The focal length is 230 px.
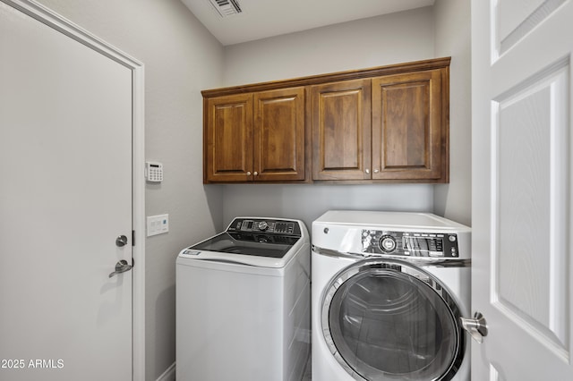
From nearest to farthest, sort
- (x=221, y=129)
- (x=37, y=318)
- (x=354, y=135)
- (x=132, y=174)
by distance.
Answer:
(x=37, y=318) → (x=132, y=174) → (x=354, y=135) → (x=221, y=129)

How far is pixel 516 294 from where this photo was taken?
1.90 feet

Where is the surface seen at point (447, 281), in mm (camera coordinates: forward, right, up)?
(1021, 723, -409)

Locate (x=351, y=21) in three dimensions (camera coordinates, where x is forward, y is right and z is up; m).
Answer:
(1.98, 0.57, 1.48)

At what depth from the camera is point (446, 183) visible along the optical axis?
1.55 meters

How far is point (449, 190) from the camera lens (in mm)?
1509

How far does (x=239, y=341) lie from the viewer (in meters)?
1.31

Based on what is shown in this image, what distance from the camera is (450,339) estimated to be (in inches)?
40.8

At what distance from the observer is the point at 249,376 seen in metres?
1.29

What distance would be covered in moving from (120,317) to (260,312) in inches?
32.1

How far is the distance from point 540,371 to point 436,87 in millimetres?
1545

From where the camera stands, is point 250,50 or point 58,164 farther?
point 250,50

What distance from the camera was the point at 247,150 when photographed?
189 centimetres

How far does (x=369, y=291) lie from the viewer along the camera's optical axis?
117cm

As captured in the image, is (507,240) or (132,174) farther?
(132,174)

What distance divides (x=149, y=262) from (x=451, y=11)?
8.32 ft

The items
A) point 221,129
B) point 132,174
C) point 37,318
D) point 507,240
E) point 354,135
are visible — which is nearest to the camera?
point 507,240

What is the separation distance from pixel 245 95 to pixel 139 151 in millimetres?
936

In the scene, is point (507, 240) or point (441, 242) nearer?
point (507, 240)

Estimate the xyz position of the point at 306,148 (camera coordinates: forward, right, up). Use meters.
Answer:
(1.76, 0.16, 0.32)

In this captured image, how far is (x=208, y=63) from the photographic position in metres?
2.08

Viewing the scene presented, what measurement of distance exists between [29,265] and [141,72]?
3.77 feet

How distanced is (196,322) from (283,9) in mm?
2384
